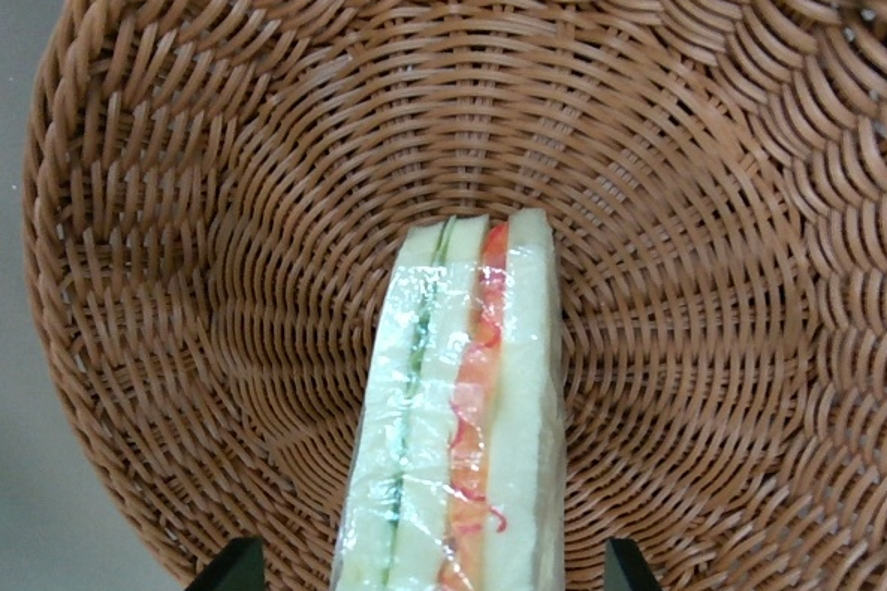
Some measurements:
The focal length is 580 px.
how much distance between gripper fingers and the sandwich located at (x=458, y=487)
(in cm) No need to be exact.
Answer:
3 centimetres
